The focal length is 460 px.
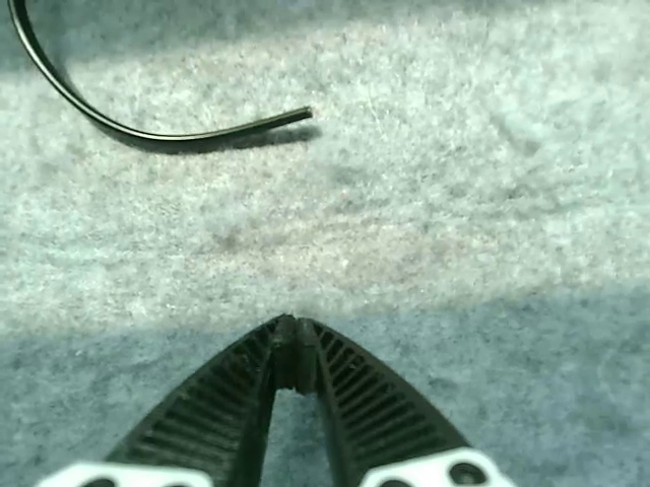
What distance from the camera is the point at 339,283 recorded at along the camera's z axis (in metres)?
0.14

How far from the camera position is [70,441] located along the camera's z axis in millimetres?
141

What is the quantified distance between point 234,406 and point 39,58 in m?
0.13

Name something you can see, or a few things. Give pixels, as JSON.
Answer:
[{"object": "loose cord", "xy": [153, 136]}]

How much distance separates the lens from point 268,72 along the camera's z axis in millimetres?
153

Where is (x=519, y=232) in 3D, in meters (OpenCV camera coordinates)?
(0.053, -0.003, 0.136)

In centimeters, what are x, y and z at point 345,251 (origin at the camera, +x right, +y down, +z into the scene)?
(0.2, 0.2, 14.1)

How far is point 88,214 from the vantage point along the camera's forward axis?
152mm

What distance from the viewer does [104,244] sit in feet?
0.49

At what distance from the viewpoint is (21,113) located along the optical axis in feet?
0.53

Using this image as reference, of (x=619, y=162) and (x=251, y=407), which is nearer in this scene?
(x=251, y=407)

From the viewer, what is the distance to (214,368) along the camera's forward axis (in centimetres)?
9.7

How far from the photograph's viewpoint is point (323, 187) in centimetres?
14.4

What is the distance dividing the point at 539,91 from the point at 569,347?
0.08 meters

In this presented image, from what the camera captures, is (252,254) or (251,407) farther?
(252,254)

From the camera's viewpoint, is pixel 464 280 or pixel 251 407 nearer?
pixel 251 407

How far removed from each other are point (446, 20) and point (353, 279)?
0.09m

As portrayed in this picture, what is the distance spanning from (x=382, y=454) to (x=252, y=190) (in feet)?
0.31
